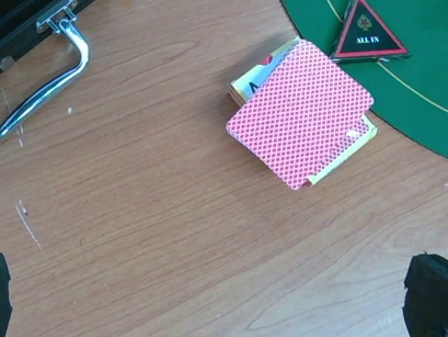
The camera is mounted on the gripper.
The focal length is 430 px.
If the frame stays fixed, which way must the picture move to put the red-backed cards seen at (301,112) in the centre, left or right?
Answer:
left
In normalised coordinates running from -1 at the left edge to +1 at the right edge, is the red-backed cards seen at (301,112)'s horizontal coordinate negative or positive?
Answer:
positive
